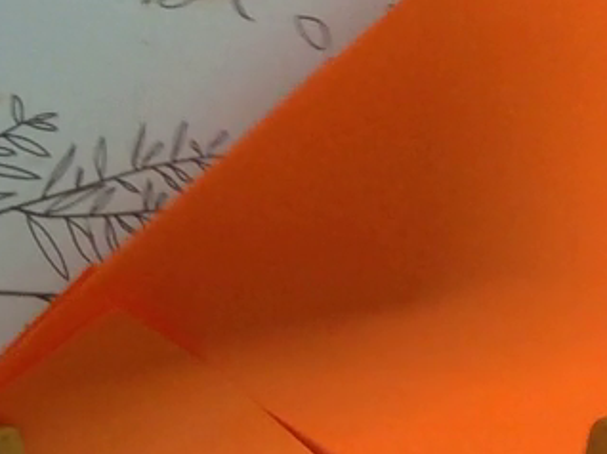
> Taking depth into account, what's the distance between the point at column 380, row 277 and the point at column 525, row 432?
~4.5 centimetres.
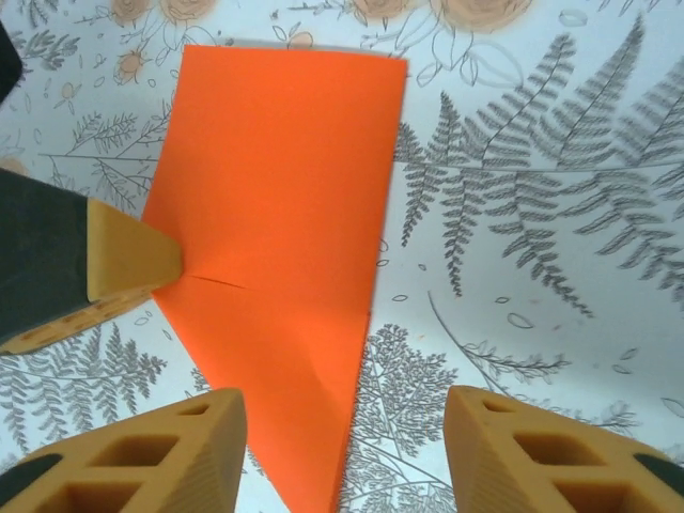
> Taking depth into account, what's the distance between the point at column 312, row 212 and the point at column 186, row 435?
~11.7 centimetres.
